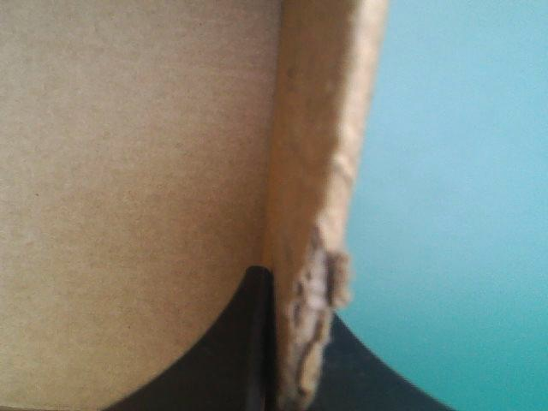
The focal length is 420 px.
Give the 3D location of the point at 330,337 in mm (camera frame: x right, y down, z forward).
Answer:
(11, 30, 82)

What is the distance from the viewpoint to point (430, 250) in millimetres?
184

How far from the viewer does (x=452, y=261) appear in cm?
18.5

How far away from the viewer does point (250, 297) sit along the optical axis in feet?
0.320

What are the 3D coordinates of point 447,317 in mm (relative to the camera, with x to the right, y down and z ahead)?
(77, 58, 189)

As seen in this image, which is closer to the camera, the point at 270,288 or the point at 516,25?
the point at 270,288

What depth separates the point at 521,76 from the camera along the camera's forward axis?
176mm

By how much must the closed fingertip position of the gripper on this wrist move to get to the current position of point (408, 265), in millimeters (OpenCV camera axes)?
(57, 2, 62)

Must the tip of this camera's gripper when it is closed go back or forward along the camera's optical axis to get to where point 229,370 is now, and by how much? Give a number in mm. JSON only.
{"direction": "back", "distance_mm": 52}

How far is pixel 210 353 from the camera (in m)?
0.076

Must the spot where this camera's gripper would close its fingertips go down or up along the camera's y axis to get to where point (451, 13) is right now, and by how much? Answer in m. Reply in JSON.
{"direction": "up", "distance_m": 0.101}

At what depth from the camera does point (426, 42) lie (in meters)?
0.172

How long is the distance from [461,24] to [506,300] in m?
0.120

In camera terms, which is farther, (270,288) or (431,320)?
(431,320)

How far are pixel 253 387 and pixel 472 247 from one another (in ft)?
0.486

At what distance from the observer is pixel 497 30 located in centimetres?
17.3

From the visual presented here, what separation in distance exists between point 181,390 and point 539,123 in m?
0.180

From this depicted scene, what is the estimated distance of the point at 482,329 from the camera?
0.624 ft

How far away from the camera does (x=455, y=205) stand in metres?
0.182

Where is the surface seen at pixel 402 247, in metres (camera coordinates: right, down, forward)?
(0.056, 0.027, 0.183)

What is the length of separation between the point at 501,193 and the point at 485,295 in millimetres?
46

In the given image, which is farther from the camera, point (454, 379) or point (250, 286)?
point (454, 379)

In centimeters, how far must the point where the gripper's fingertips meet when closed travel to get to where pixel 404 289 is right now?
8.6

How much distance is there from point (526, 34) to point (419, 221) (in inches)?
3.44
